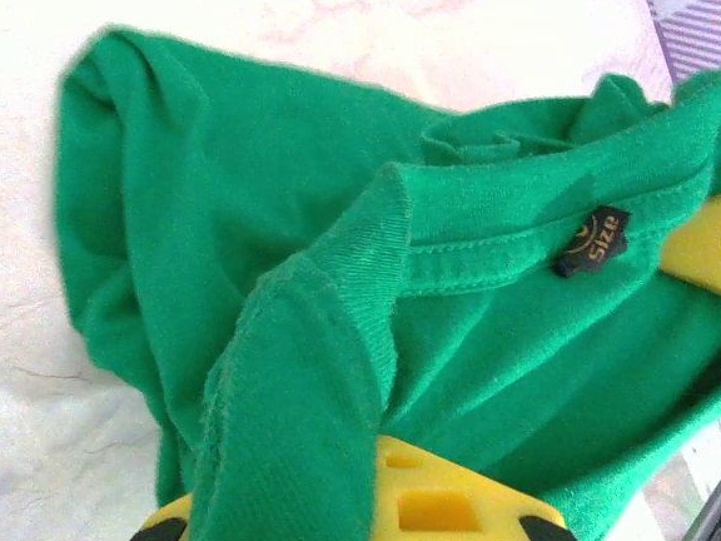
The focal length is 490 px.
Need to know the nearer one: the spot at <550, 284> or the spot at <373, 152>. spot at <550, 284>
Let me know the depth of the spot at <23, 56>. Give it in inches. No need to be exact. Digits only. 6
Work out how far the spot at <147, 382> is from the camera's viewpoint. Give it in inches. No need to be exact. Digits only. 5
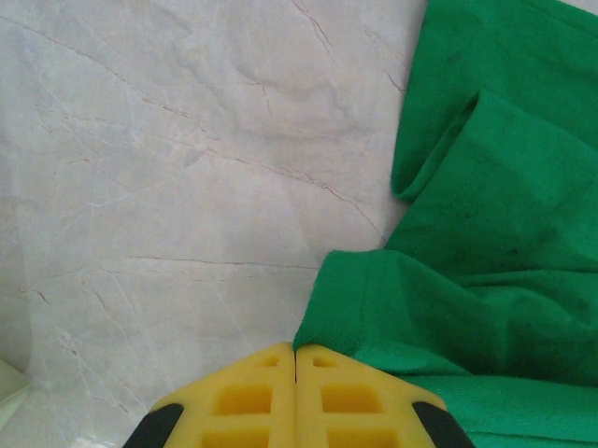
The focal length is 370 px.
Let me know the depth of the spot at <375, 227>. Give it in inches. No need to be exact. Digits only. 7
Work out how far the spot at <298, 19> is from the camera's viewpoint. Give it in inches. No need to be exact. Digits only. 7
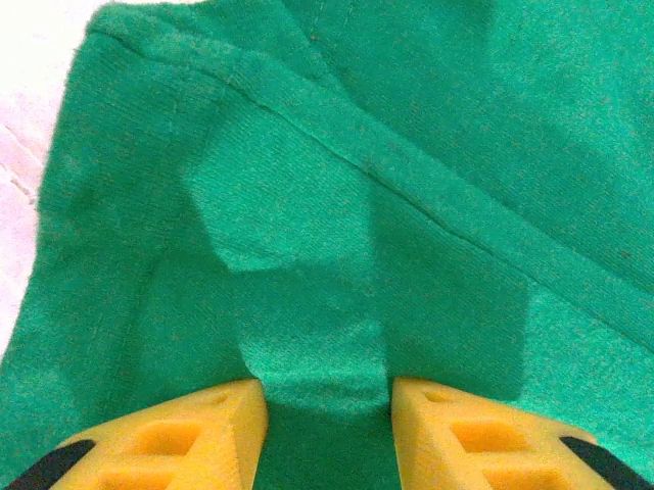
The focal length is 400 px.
Let me know the depth of the spot at <447, 112>. Give it in inches. No need to be exact. Digits only. 3
Work out how far the spot at <181, 353> is from the camera's viewpoint. Give it in inches. No need to be exact. Digits only. 4
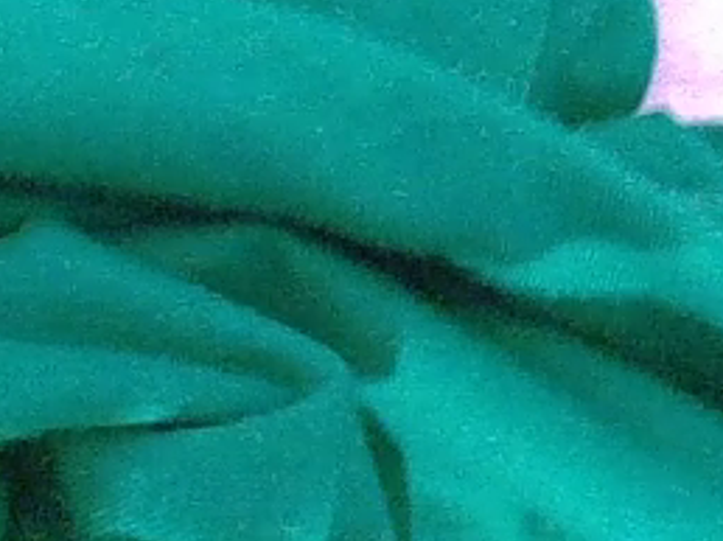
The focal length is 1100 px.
Let me know the depth of the spot at <685, 239>. Give it in inches. No need to be exact. Digits only. 5
Work out how far the spot at <295, 4> is from the camera's viewpoint. Give it in inches. No need to be exact. Digits only. 6
